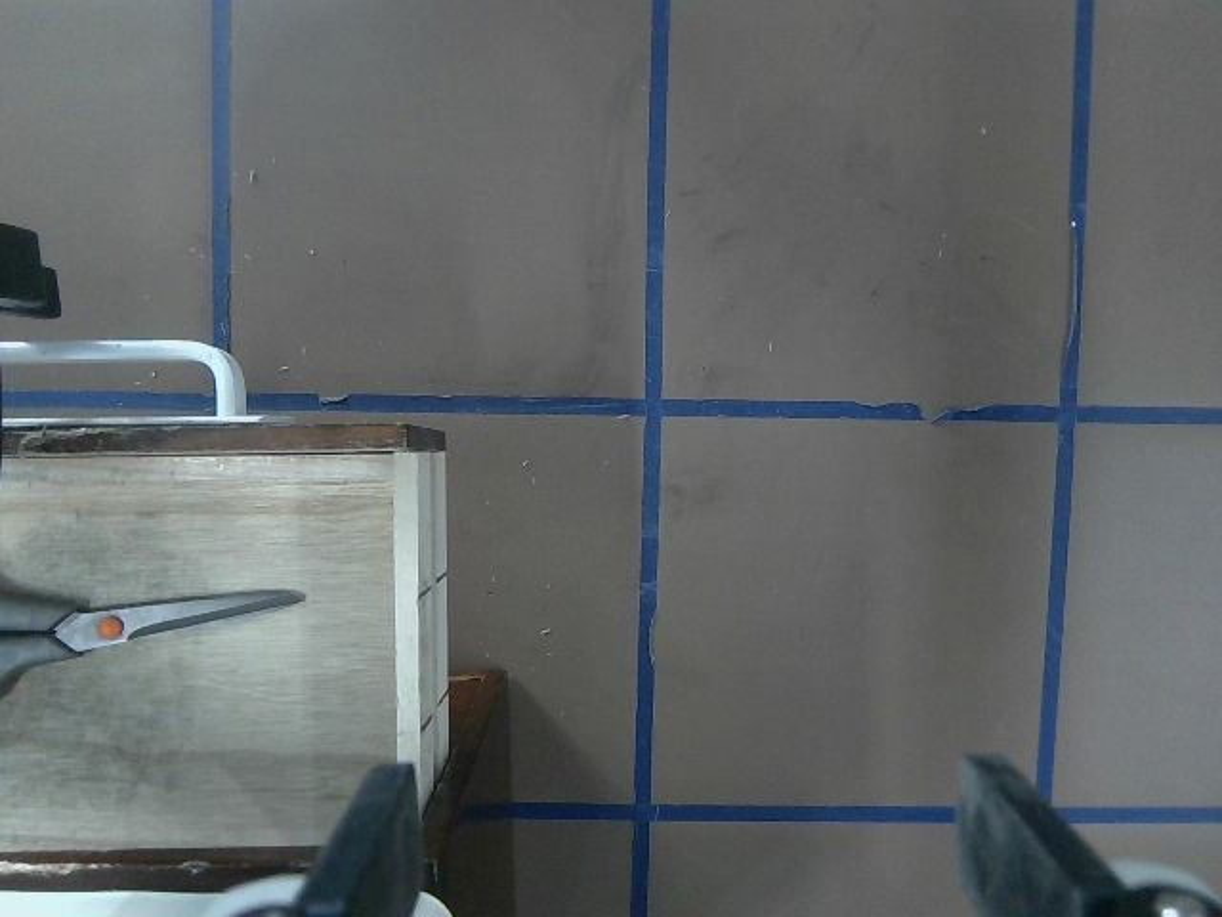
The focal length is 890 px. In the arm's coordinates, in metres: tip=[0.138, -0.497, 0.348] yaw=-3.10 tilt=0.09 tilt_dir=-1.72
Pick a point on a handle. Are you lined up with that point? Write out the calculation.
Handle: pixel (14, 352)
Spot straight below the gripper: (631, 553)
Error right in the image ≈ -0.251 m
Error up in the image ≈ 0.105 m
Image right, in the arm's axes = (cos(yaw), sin(yaw)) = (cos(-3.10), sin(-3.10)) = (-0.999, -0.042)
Image up, in the arm's axes = (-sin(yaw), cos(yaw)) = (0.042, -0.999)
Move = error right · image right + error up · image up = -0.251 · (-0.999, -0.042) + 0.105 · (0.042, -0.999) = (0.255, -0.094) m
Target = tip + move = (0.138, -0.497) + (0.255, -0.094) = (0.393, -0.591) m
Length of the move = √(0.255² + (-0.094)²) = 0.272 m
Lined up (within 0.02 m)? 0.272 ≥ 0.02, so no
